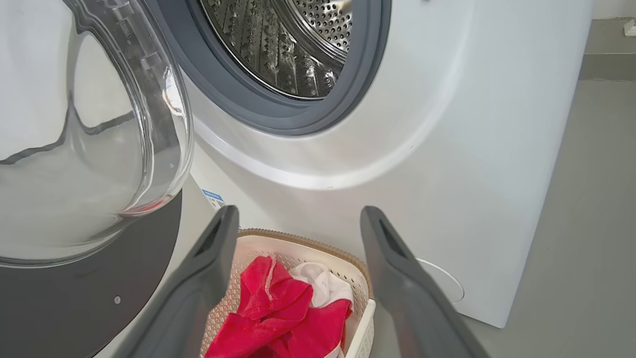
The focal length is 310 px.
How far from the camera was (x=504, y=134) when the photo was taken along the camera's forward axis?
0.259 meters

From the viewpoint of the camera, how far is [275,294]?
1.476 ft

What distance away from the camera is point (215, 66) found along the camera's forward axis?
0.463 metres

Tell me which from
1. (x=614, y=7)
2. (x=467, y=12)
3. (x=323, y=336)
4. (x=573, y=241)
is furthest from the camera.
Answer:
(x=614, y=7)

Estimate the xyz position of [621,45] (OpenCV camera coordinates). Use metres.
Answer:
(0.755, -0.331, 0.768)

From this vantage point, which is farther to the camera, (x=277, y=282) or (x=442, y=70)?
(x=277, y=282)

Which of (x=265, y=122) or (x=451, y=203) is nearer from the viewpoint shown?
(x=451, y=203)

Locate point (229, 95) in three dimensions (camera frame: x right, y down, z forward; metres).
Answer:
(-0.134, -0.127, 0.449)

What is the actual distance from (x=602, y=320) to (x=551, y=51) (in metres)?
0.431

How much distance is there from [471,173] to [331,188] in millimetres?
178

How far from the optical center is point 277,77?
53.7 cm

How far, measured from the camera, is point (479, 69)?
0.234 metres

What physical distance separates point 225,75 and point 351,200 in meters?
0.279

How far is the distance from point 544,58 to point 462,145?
0.093 m

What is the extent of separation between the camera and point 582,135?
0.701 m

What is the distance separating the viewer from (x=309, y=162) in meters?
0.441

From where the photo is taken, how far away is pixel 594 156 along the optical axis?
651 millimetres

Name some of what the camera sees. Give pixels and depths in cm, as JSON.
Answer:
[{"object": "basket", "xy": [290, 241], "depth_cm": 50.6}]
